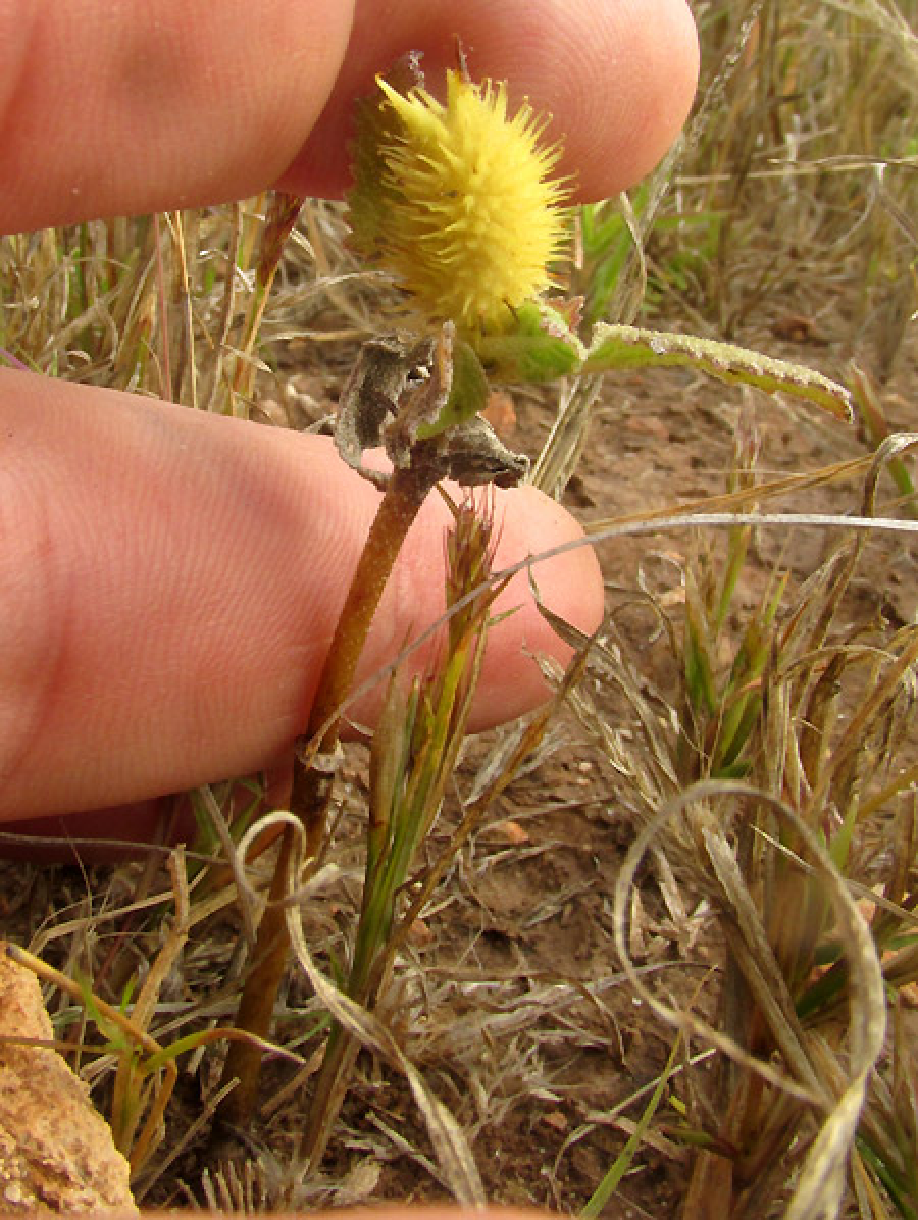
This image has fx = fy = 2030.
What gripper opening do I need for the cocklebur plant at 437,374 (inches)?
1.2 inches or so.
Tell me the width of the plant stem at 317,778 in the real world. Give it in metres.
Around 0.002 metres, I'd say.
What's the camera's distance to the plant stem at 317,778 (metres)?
Roughly 0.137 metres from the viewpoint.
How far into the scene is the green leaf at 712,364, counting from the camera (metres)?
Looks like 0.123 metres.
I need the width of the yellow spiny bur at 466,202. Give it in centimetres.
Around 1.2 centimetres, I'd say.
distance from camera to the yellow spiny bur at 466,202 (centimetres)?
The yellow spiny bur at 466,202 sits about 12.0 centimetres away.
